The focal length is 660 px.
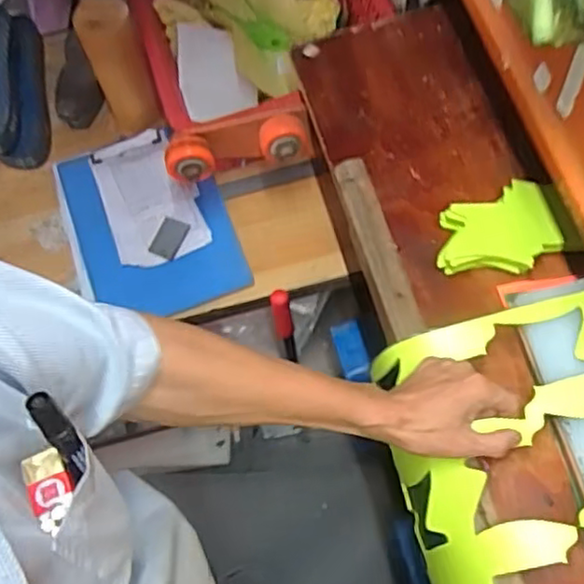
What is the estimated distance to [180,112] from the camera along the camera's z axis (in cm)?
105.2

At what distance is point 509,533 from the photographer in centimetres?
54.4

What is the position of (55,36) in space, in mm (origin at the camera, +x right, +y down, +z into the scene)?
(-416, -446, 1220)

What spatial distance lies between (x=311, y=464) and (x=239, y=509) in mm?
198

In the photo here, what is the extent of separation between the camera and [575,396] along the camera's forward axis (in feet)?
1.942

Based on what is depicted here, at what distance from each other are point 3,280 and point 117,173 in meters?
0.703

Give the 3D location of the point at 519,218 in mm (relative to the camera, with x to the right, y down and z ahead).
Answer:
(244, -77, 709)

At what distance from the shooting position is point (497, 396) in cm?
57.1

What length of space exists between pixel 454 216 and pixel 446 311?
10.7cm

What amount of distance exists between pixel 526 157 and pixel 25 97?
820mm

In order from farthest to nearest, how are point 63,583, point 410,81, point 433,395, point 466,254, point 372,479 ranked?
point 372,479, point 410,81, point 466,254, point 433,395, point 63,583

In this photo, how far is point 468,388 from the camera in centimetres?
56.8

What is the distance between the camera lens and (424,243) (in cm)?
73.2

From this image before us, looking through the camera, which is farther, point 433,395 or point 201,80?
point 201,80

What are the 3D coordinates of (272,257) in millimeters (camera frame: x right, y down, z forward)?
(-27, -50, 994)

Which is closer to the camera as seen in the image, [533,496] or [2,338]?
[2,338]

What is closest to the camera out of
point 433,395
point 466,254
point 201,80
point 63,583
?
point 63,583

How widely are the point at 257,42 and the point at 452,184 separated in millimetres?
523

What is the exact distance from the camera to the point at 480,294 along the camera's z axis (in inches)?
27.24

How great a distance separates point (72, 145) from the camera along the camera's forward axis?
1113mm

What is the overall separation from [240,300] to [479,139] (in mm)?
397

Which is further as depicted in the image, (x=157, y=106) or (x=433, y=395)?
(x=157, y=106)

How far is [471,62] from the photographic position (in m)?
0.825
